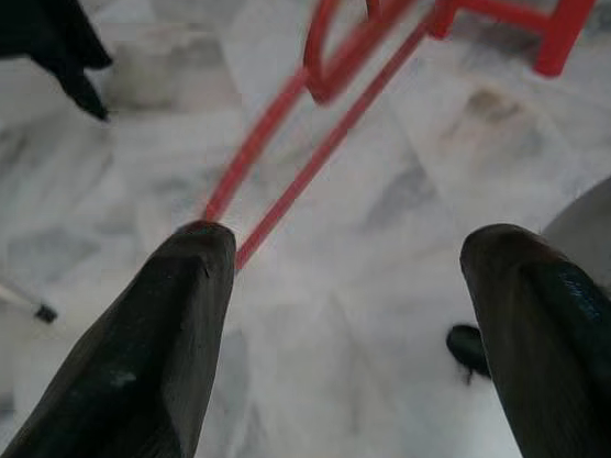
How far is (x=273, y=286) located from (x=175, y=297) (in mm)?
784

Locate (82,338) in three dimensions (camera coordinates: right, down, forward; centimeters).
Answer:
(-3.1, 1.5, 6.4)

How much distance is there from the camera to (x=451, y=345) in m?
0.756

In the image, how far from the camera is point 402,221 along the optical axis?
0.873 m

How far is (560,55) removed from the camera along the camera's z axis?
937mm

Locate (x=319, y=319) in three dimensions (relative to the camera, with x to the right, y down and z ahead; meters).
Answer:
(0.025, 0.161, 0.810)

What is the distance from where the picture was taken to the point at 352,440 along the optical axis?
28.28 inches

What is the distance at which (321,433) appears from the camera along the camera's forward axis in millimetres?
729

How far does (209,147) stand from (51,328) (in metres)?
0.472

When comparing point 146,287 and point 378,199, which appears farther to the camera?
point 378,199

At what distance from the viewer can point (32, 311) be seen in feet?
2.756

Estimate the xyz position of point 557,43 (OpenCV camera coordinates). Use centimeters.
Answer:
(53.2, -39.2, 91.6)

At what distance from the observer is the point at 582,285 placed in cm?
6.6

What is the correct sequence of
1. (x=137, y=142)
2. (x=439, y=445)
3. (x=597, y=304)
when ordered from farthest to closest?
(x=137, y=142) → (x=439, y=445) → (x=597, y=304)

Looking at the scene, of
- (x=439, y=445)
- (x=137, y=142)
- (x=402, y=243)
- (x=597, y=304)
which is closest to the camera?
(x=597, y=304)

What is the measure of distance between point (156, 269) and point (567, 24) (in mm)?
1064

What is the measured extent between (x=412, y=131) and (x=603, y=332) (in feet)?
3.087

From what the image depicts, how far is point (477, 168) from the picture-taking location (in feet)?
2.964

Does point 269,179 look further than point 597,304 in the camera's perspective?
Yes

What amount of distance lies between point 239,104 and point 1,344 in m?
0.676

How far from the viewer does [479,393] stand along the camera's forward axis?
2.366 feet

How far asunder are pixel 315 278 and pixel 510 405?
76.8 centimetres

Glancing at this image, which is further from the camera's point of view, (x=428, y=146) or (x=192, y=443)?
(x=428, y=146)
